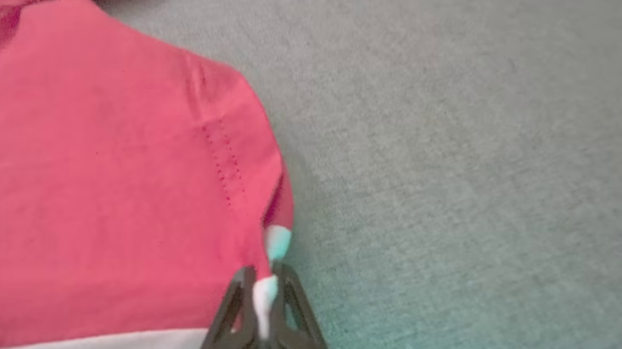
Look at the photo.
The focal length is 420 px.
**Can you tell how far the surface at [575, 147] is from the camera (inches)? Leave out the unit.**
6.1

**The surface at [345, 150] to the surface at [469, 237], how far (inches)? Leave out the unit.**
1.9

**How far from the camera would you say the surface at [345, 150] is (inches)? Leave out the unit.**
5.9

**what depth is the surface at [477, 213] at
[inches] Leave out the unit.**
5.2

